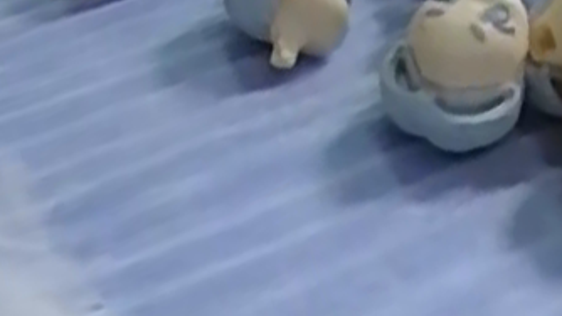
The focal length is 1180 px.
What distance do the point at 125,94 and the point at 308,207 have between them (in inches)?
1.80

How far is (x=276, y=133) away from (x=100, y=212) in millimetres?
37

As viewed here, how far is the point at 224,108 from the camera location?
215 millimetres

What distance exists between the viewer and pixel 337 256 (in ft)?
0.63

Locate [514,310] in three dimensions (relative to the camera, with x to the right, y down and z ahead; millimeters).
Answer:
(36, 24, 185)

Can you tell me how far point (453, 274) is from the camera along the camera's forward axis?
0.624ft

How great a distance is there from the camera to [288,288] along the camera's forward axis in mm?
185

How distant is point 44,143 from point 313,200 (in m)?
0.05

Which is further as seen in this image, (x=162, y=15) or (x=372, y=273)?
(x=162, y=15)

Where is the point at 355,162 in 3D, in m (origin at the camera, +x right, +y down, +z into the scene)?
(0.013, 0.001, 0.209)

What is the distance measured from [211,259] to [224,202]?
0.042ft

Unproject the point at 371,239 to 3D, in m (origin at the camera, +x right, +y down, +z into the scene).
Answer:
(0.015, 0.013, 0.195)

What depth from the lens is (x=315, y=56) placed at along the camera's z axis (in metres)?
0.23

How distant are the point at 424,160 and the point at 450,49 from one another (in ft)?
0.07

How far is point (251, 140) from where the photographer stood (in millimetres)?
210

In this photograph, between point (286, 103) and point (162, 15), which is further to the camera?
point (162, 15)

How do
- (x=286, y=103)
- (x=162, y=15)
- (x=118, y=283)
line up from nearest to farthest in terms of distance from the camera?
(x=118, y=283)
(x=286, y=103)
(x=162, y=15)

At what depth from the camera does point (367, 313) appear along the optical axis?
0.597 feet

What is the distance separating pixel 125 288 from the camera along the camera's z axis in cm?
18.3

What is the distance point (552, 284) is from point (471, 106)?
1.31 inches

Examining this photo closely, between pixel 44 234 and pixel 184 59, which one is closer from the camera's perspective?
pixel 44 234

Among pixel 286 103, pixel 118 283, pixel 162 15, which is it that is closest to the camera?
pixel 118 283

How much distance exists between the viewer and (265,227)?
7.71 inches
